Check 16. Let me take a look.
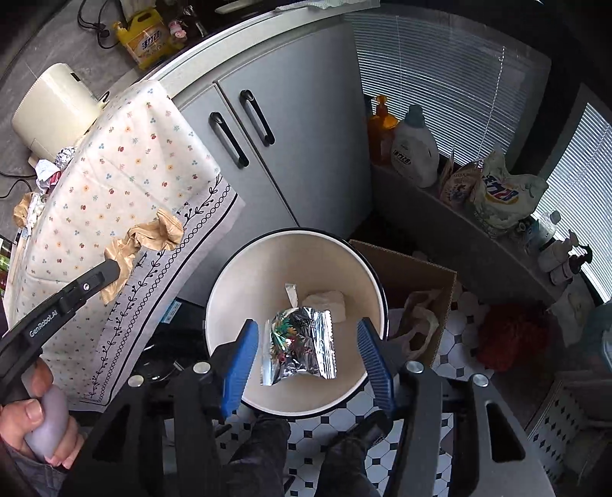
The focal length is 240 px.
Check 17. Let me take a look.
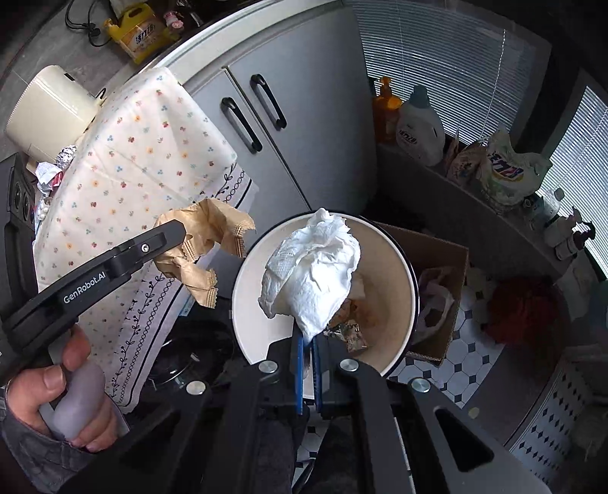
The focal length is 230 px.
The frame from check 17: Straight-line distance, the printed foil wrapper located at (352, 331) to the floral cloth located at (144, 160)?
45.7 cm
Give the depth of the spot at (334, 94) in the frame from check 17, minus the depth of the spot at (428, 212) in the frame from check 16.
-28.0 cm
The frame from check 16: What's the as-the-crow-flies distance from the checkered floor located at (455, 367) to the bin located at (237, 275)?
90.9 cm
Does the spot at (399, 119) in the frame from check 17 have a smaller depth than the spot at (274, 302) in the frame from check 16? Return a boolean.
false
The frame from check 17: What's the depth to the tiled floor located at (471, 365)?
71.2 cm
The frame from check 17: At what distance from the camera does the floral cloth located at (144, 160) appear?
21.8 cm
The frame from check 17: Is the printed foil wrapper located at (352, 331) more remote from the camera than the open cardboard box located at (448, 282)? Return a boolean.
false
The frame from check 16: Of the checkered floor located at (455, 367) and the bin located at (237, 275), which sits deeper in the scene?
the checkered floor
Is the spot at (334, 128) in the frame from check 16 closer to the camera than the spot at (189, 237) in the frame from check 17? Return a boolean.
false
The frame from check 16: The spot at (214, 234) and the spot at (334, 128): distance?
36.5 cm
